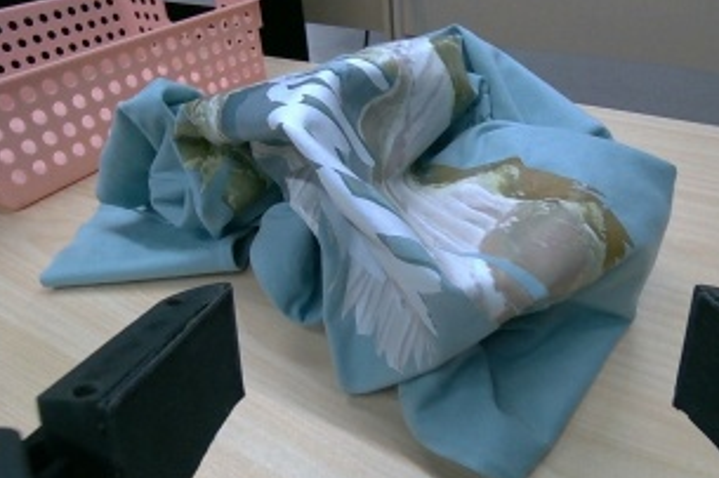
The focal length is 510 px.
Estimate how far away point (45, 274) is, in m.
0.285
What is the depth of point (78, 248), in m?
0.302
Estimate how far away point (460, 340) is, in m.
0.179
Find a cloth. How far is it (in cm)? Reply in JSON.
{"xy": [458, 229], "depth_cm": 19.8}
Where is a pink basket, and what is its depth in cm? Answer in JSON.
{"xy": [45, 69], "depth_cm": 34.0}
